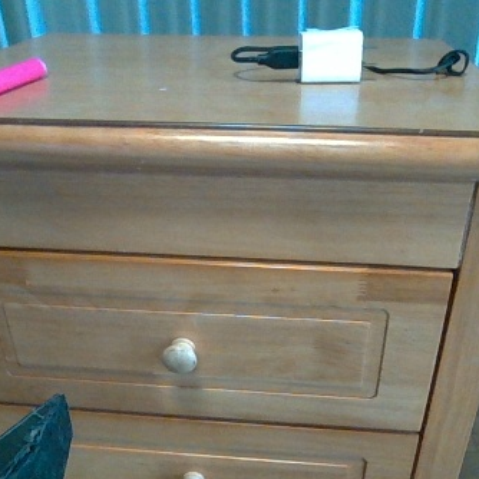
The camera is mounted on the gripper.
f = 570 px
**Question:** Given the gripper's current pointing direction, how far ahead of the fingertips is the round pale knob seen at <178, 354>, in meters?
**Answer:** 0.261

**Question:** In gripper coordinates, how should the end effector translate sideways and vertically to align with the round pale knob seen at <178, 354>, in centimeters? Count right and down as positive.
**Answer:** -5.9, 18.8

